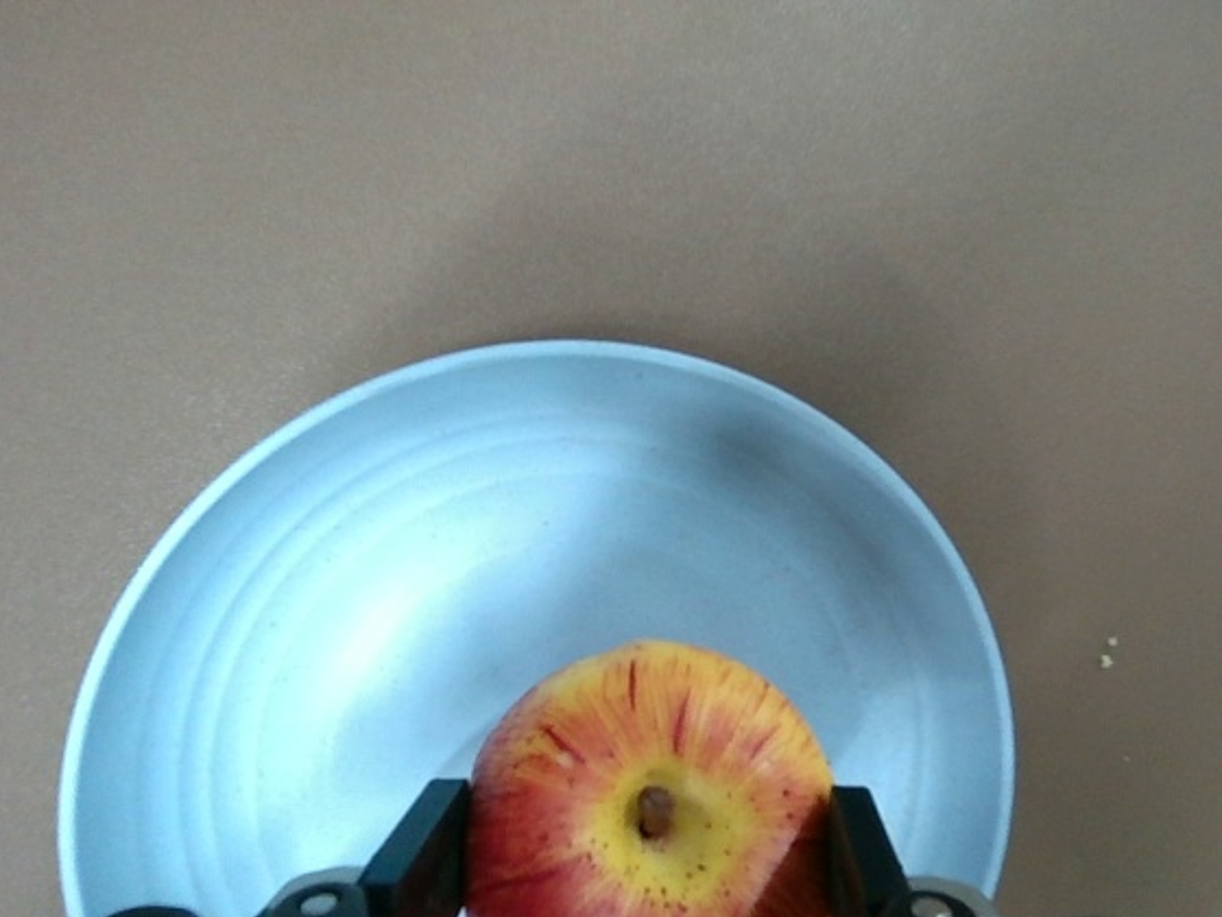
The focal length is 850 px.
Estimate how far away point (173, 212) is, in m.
0.178
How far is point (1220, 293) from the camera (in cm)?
22.5
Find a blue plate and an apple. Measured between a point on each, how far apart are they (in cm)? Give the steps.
Blue plate: at (483, 518), depth ≈ 19.0 cm
Apple: at (647, 878), depth ≈ 13.6 cm
Gap in the image plane ≈ 7.1 cm
Depth gap = 19.0 − 13.6 = 5.4 cm
Total distance = √(gap in the image plane² + depth gap²) = √(7.1² + 5.4²) = 8.9 cm
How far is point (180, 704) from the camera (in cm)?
17.4
